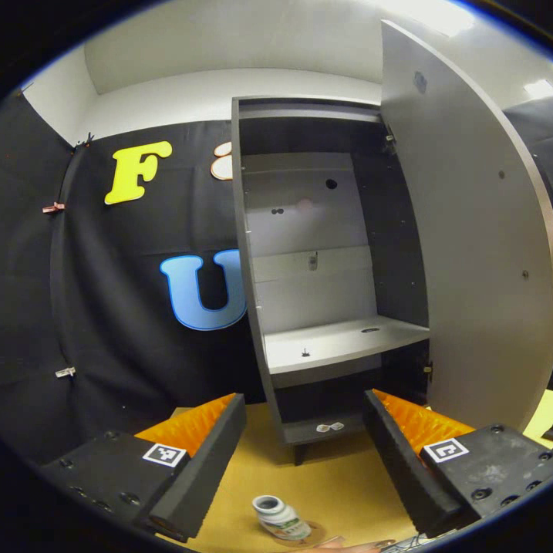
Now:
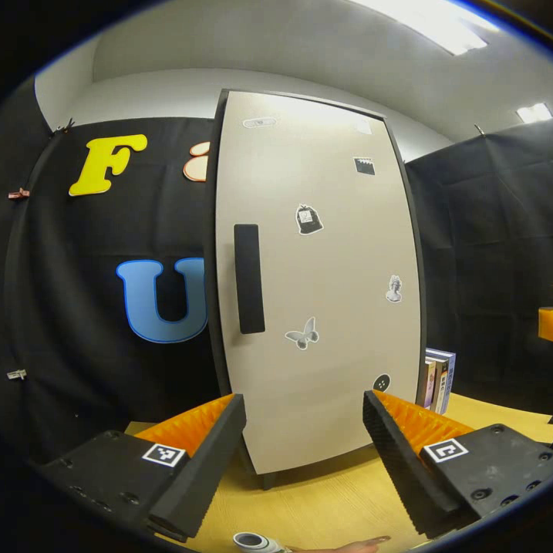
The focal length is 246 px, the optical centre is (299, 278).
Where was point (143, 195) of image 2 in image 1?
[176, 197]
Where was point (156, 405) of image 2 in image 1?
[204, 389]
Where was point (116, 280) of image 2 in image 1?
[160, 276]
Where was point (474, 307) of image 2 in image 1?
hidden
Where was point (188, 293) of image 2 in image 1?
[228, 282]
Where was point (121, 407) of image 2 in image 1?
[169, 394]
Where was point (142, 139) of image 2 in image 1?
[166, 145]
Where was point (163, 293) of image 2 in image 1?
[205, 284]
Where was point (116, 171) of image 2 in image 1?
[147, 178]
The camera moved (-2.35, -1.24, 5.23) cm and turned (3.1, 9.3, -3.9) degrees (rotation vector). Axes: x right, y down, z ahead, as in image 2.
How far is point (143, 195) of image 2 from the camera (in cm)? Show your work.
Match in image 1: (176, 197)
Lens distortion: too large to triangulate
Depth ≈ 70.9 cm
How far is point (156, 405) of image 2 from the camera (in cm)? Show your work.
Match in image 1: (204, 389)
Lens distortion: too large to triangulate
Depth ≈ 65.6 cm
